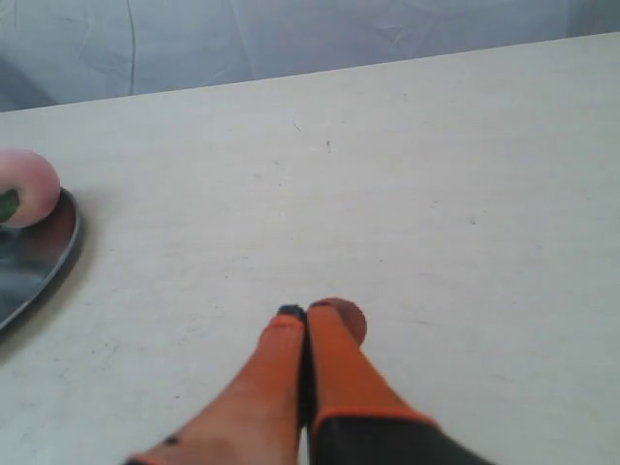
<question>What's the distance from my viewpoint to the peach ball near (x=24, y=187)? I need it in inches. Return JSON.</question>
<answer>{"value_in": 17.8}</answer>
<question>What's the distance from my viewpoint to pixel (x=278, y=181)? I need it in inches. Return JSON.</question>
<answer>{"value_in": 18.4}</answer>
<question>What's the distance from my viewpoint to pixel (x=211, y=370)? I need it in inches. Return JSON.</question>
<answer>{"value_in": 12.5}</answer>
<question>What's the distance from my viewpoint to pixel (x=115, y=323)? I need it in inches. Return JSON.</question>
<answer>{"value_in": 14.4}</answer>
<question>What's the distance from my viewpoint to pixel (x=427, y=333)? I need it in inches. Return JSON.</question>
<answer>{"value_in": 12.1}</answer>
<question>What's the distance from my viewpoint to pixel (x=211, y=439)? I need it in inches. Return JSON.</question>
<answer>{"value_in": 2.5}</answer>
